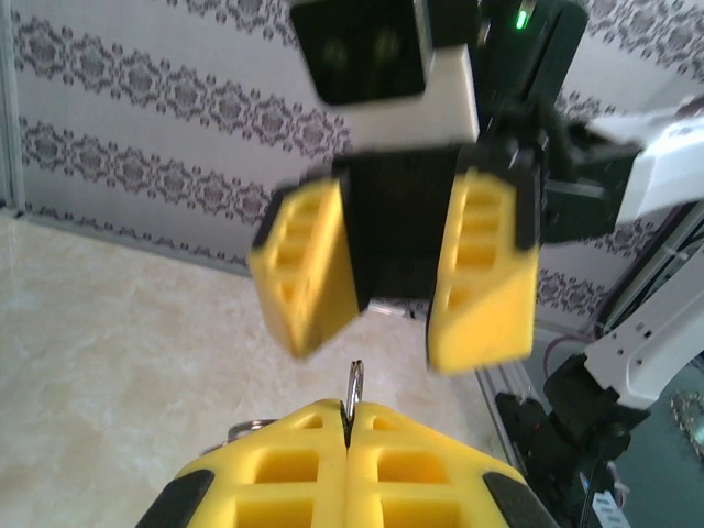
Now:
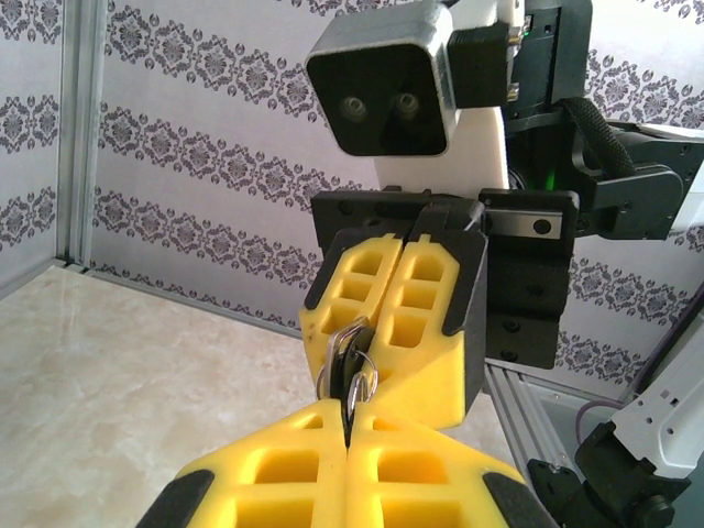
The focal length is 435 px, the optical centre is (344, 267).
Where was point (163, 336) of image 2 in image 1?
[115, 285]
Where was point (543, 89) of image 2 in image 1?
moved
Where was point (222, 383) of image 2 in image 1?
[184, 333]
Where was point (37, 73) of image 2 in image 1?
out of view
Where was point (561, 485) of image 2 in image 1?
[527, 415]
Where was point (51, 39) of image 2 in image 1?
out of view
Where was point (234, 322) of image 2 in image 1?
[194, 267]
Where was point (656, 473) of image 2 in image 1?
[619, 401]
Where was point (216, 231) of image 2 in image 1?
[167, 167]
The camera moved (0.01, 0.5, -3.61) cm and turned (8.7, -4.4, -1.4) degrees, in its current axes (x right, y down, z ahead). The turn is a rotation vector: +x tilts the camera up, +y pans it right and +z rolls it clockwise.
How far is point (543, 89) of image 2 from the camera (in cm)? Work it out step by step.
Match in image 1: it moved, so can't triangulate
Depth by eye ≈ 20.2 cm
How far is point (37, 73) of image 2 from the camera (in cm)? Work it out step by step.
Match in image 1: out of view, so can't triangulate
Depth by eye ≈ 54.6 cm
